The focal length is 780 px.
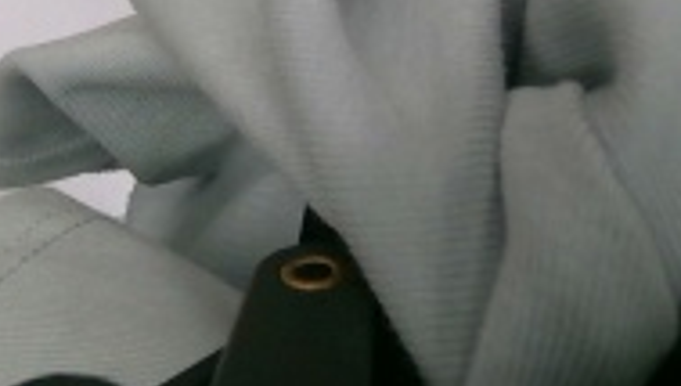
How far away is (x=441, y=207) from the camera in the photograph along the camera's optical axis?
0.073 m

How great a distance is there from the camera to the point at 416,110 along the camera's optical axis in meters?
0.075

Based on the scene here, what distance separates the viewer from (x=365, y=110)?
7.5 cm

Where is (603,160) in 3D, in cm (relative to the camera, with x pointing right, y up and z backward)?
(2.3, 0.3, -6.7)

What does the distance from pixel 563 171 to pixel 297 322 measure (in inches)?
1.10

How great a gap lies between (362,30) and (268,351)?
0.110ft

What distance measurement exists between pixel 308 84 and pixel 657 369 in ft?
0.136

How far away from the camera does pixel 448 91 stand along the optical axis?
0.243 feet

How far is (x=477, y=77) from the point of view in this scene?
0.073m

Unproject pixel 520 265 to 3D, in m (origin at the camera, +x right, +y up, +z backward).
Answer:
(0.016, -0.006, -0.068)

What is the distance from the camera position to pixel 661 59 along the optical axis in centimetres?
6.6

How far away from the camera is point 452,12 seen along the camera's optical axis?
0.249 feet

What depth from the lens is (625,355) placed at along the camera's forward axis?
0.218ft

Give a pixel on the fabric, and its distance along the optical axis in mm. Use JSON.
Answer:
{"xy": [430, 66], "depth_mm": 75}
